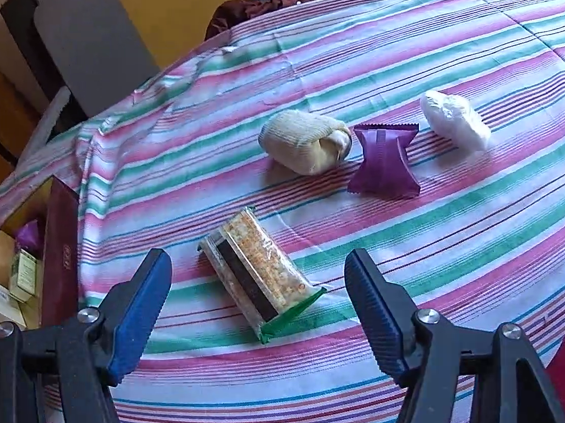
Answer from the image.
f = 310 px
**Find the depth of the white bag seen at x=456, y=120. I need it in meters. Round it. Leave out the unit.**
0.20

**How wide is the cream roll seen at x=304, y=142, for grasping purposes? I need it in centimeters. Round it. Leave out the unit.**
5

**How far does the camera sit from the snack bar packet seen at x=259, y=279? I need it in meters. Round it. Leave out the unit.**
0.21

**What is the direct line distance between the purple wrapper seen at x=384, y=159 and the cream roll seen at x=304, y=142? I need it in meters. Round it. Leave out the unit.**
0.06

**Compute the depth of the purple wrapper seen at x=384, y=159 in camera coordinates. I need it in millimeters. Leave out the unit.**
220

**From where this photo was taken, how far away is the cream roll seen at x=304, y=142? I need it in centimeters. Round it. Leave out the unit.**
24

